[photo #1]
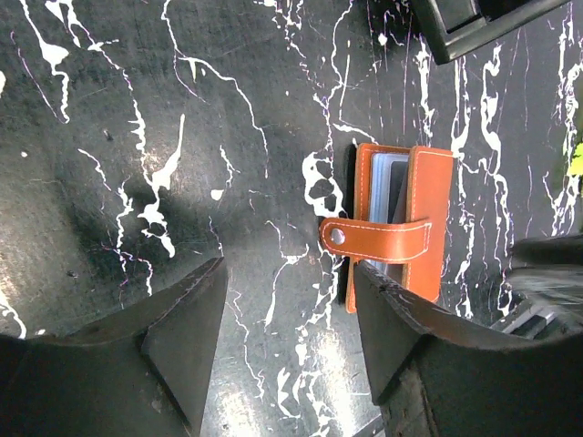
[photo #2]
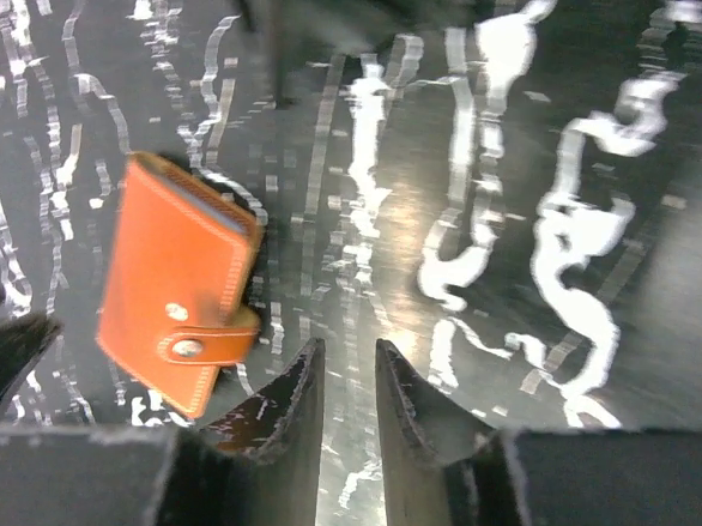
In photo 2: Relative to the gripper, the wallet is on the left.
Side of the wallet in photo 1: right.
